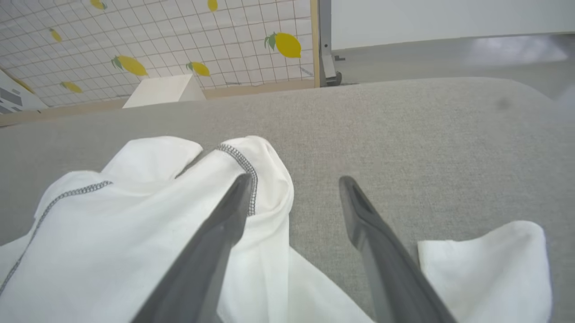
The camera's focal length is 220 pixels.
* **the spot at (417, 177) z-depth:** 8.2 inches
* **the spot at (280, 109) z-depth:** 11.6 inches
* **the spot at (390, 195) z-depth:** 7.8 inches
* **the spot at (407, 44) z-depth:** 32.3 inches
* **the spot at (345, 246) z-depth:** 7.0 inches
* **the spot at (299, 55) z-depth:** 27.8 inches
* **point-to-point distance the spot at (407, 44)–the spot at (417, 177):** 32.8 inches
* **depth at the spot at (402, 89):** 11.6 inches
